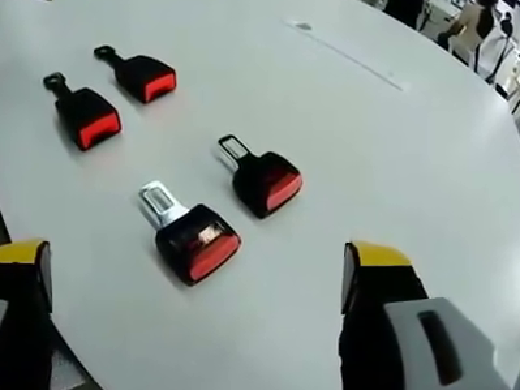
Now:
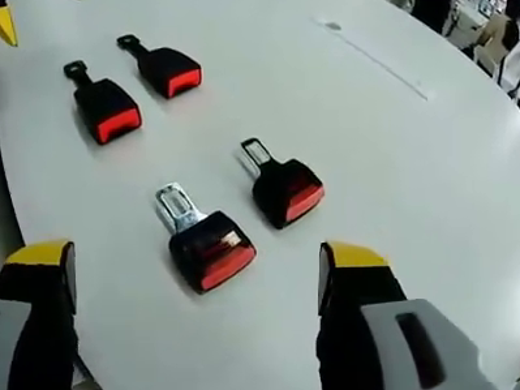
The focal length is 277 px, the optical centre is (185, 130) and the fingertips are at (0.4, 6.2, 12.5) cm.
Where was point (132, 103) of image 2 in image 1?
[111, 109]
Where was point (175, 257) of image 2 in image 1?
[162, 251]
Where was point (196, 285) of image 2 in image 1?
[185, 276]
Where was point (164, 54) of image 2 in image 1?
[139, 61]
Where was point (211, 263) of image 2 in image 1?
[197, 254]
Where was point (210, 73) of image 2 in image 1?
[182, 77]
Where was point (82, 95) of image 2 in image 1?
[63, 105]
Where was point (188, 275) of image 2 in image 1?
[176, 268]
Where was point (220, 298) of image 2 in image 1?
[209, 288]
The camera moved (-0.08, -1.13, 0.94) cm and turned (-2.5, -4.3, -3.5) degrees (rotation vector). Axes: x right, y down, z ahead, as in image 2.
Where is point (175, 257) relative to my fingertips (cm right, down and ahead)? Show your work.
In image 1: (162, 251)
Lens distortion: small
Without the rotation = (162, 251) rotated by (2.5, 4.3, 3.5) degrees = (176, 235)
Disparity in y = 235 − 257 = -22 px
Pixels from centre = 235 − 130 = 105 px
Depth = (focal length × move down − pixels from centre × move ahead) ÷ disparity = (277 × (-1.13) − 105 × 0.94) ÷ (-22) = (-313.01 − 98.7) ÷ (-22) = -411.71 ÷ (-22) = 18.7 cm
Right of the camera ≈ -0.8 cm
Down from the camera ≈ 9.3 cm
From the fingertips = (right, down, depth) − fingertips = (-0.8, 9.3, 18.7) − (0.4, 6.2, 12.5) = (-1.2, 3.1, 6.2) cm
Between the fingers? no
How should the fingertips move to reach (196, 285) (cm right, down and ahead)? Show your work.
In image 1: (185, 276)
Lens distortion: too large to triangulate
Depth by eye ≈ 17.1 cm
Right of the camera ≈ 0.7 cm
Down from the camera ≈ 10.7 cm
From the fingertips = (right, down, depth) − fingertips = (0.7, 10.7, 17.1) − (0.4, 6.2, 12.5) = (0.3, 4.5, 4.6) cm
Between the fingers? no
